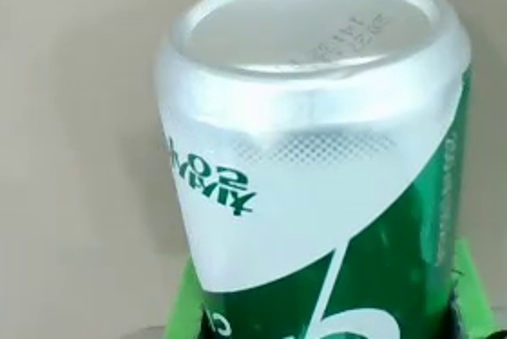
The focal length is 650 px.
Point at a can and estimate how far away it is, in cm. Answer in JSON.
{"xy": [312, 84], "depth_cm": 8.8}
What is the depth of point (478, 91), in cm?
14.6
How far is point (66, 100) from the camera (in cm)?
14.9
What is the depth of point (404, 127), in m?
0.092
